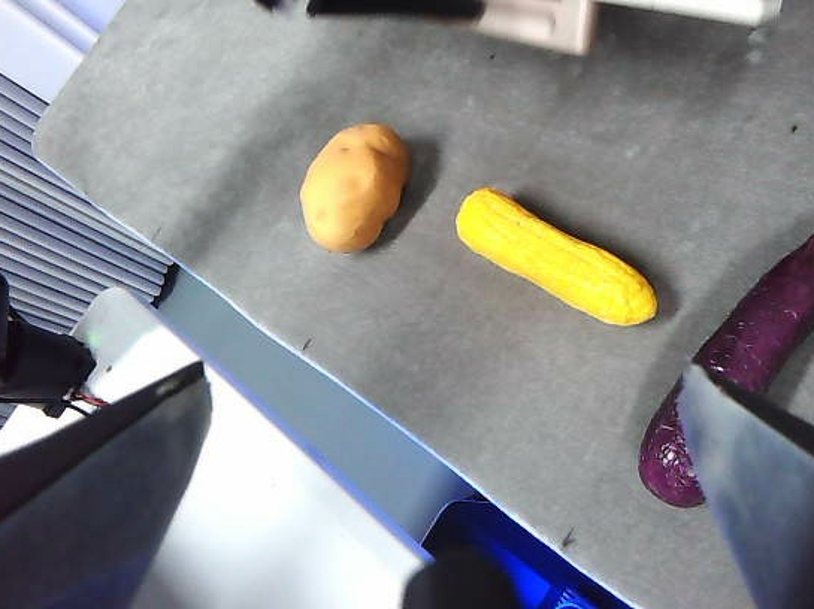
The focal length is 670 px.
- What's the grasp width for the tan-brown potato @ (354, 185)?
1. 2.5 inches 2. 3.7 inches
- 1
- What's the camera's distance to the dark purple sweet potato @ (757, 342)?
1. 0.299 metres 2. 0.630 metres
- 1
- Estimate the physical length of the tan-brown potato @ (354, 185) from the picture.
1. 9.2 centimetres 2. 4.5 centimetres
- 1
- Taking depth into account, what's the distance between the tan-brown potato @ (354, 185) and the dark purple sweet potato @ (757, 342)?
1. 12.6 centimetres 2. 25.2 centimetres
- 2
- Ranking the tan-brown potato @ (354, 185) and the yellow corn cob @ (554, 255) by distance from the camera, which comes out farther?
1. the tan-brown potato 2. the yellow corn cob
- 1
